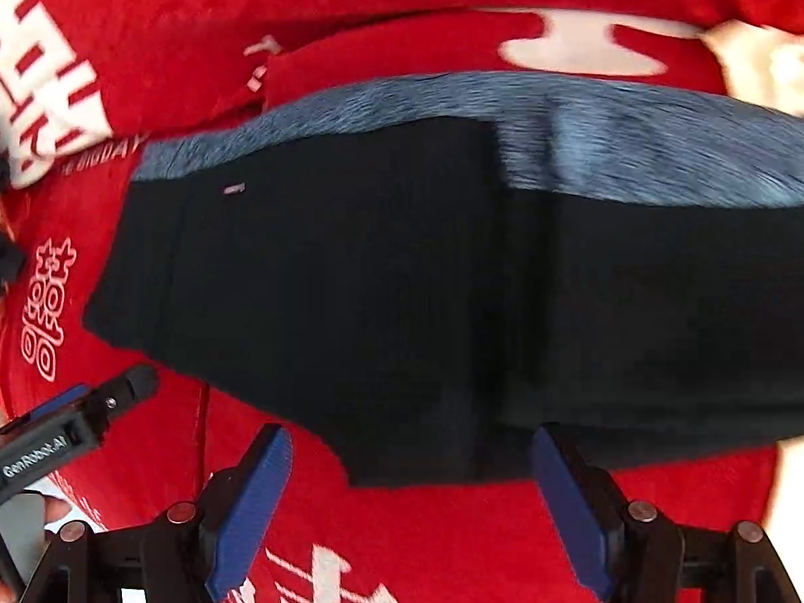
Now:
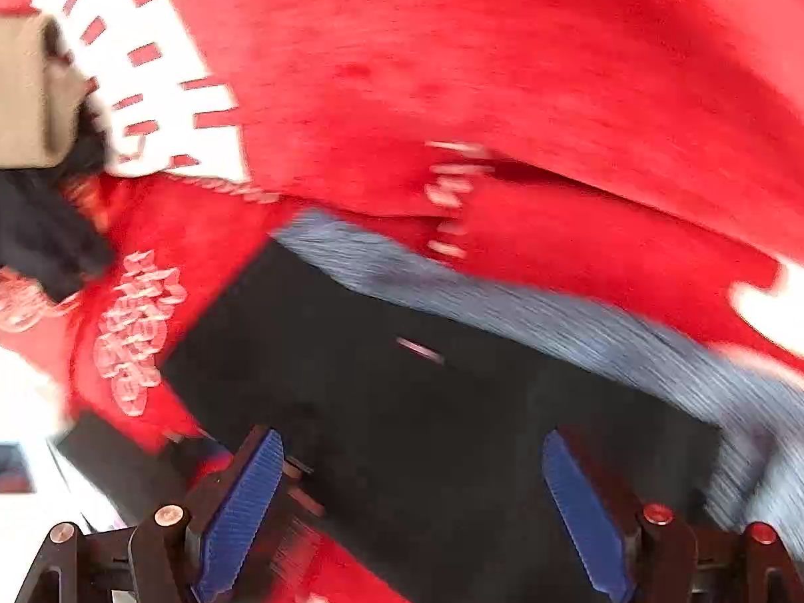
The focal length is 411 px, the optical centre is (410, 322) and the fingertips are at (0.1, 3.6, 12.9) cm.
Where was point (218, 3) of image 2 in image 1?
out of view
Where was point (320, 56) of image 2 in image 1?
[144, 6]
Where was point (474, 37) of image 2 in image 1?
out of view
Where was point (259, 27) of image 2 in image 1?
[103, 3]
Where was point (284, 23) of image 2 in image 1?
out of view
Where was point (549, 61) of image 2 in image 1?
out of view
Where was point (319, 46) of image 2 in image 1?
[142, 0]
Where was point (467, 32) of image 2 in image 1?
out of view
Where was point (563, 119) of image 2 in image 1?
out of view
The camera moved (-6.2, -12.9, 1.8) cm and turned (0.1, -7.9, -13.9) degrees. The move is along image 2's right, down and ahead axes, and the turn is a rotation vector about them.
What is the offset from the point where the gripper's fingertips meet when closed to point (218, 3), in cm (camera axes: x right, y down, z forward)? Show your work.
Same point in image 1: out of view, so can't triangulate
Estimated depth ~ 17.8 cm
Right of the camera ~ -12.0 cm
Down from the camera ~ -20.0 cm
From the fingertips = (right, down, depth) - fingertips = (-12.0, -20.0, 17.8) - (0.1, 3.6, 12.9) = (-12.1, -23.6, 4.9) cm
Between the fingers? no
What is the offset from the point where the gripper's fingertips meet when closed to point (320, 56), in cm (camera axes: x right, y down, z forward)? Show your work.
Same point in image 1: (144, 6)
Lens distortion: too large to triangulate
Estimated depth ~ 19.8 cm
Right of the camera ~ -5.2 cm
Down from the camera ~ -15.5 cm
From the fingertips = (right, down, depth) - fingertips = (-5.2, -15.5, 19.8) - (0.1, 3.6, 12.9) = (-5.3, -19.1, 6.9) cm
Between the fingers? no
